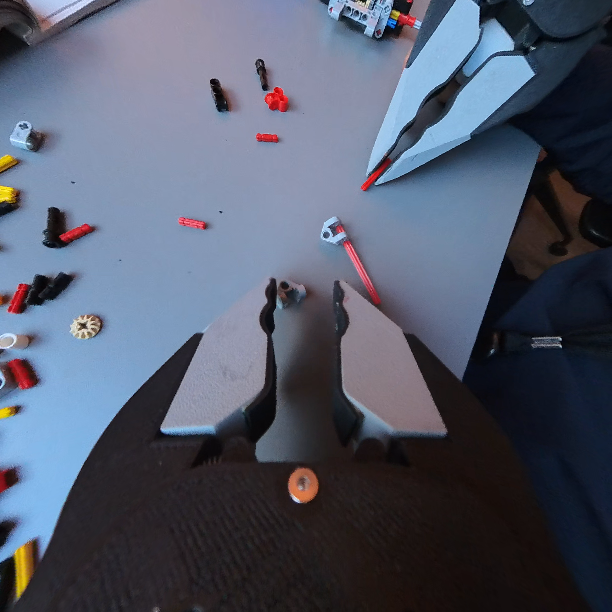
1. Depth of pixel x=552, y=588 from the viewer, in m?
It's roughly 0.041 m from the lens.
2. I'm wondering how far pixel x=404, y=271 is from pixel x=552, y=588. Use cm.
It's about 16.3 cm.
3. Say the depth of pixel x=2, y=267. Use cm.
Close to 13.6 cm.
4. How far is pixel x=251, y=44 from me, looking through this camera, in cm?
It's roughly 21.6 cm from the lens.
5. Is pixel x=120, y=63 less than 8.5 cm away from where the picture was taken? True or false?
False
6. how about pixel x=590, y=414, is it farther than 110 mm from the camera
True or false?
True
